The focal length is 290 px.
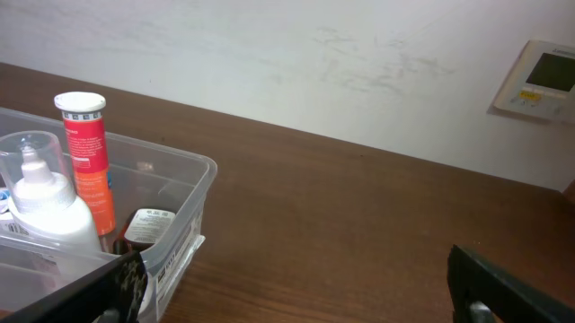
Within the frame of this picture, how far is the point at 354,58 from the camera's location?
543 millimetres

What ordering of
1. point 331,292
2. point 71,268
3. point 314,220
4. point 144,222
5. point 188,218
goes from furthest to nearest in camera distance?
point 314,220, point 331,292, point 144,222, point 188,218, point 71,268

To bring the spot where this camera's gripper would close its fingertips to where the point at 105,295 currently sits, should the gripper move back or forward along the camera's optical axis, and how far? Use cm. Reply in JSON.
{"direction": "back", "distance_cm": 2.4}

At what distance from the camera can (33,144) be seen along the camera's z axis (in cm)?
16.8

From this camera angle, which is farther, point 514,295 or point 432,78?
point 432,78

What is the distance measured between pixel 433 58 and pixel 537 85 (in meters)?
0.195

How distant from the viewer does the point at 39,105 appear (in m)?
0.501

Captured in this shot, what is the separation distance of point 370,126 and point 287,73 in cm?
20.1

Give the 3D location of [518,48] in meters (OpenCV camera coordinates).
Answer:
(0.406, -0.194, 0.501)

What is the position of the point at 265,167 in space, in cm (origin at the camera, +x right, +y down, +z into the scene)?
(-3.1, 1.1, 46.8)

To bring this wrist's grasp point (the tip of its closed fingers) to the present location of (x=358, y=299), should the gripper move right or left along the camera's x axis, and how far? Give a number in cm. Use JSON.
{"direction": "right", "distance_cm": 7.3}

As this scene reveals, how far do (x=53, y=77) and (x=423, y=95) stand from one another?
2.509 feet

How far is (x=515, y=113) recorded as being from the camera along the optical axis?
55.3 cm

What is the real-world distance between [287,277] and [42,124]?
0.903 feet

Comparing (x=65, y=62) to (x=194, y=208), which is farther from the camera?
(x=65, y=62)

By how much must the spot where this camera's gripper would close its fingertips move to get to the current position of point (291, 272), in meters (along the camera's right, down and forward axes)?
(0.007, 0.080, 0.204)

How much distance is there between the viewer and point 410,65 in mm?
535

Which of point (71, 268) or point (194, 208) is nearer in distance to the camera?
point (71, 268)

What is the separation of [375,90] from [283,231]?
35.7 centimetres

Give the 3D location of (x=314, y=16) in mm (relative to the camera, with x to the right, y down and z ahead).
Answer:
(54, -257, 518)

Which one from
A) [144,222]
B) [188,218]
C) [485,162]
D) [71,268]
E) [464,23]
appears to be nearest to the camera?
[71,268]

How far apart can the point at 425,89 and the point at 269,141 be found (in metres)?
0.314

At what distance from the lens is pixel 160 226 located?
10.19 inches

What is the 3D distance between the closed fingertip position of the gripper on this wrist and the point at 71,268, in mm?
151

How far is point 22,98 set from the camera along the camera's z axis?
511mm

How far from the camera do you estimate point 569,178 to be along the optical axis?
60.1cm

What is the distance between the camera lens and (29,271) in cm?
17.7
